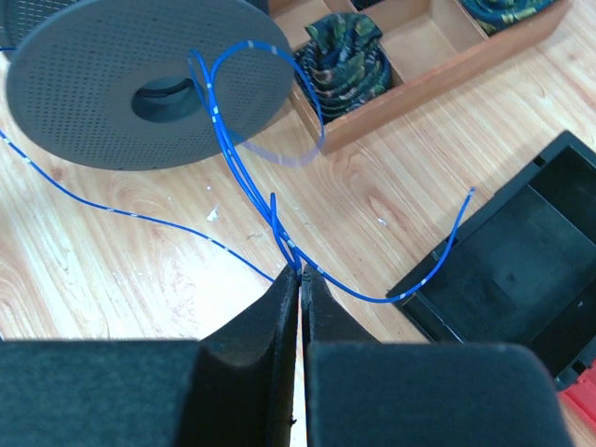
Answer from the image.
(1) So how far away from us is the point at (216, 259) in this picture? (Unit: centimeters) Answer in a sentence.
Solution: The distance between the camera and the point at (216, 259) comes out to 37.8 cm.
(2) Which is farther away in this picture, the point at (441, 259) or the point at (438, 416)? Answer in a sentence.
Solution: Of the point at (441, 259) and the point at (438, 416), the one with the larger depth is the point at (441, 259).
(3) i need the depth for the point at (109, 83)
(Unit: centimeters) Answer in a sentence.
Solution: The depth of the point at (109, 83) is 26.8 cm.
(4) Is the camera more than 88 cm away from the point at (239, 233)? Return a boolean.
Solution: False
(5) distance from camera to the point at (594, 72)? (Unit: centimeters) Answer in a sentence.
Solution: The distance from the camera to the point at (594, 72) is 37.3 cm.
